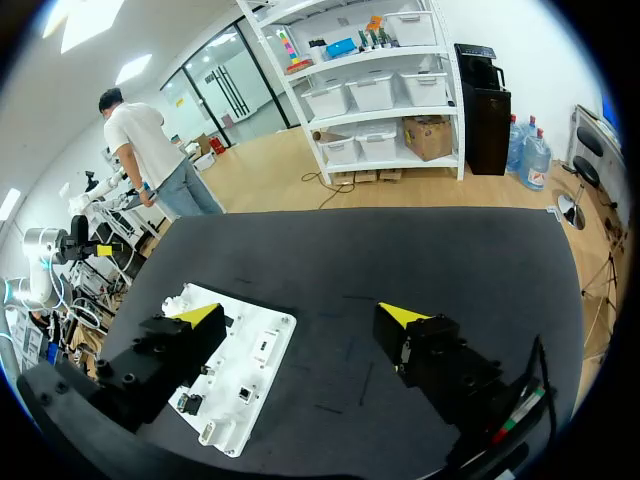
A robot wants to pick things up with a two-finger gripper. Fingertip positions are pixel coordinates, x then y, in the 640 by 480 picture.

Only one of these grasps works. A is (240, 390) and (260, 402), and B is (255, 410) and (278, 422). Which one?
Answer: A

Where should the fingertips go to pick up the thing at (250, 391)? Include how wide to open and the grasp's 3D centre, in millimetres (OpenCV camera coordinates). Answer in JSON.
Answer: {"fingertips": [[245, 414], [255, 373]], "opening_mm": 68, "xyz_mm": [-80, 220, 220]}

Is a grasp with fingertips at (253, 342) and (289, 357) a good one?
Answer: Yes

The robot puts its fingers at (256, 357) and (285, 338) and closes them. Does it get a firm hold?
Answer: No

